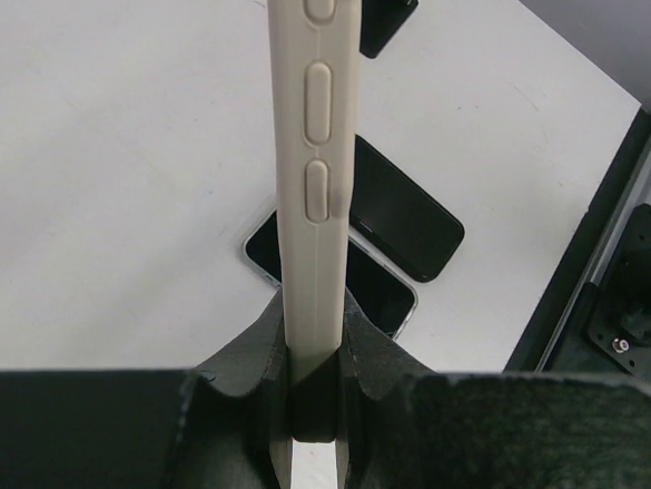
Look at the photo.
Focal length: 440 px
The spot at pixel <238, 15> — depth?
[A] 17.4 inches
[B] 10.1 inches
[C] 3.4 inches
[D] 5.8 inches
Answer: [A]
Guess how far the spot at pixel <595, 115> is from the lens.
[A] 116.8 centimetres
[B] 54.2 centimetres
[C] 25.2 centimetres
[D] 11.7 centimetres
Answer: [B]
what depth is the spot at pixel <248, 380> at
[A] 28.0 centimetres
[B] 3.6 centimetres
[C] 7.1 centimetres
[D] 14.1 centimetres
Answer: [C]
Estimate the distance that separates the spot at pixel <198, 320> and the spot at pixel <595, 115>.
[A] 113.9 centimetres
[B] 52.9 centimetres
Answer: [B]
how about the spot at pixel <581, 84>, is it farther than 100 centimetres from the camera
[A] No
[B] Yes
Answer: [A]
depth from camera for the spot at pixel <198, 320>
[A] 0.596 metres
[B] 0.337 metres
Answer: [B]
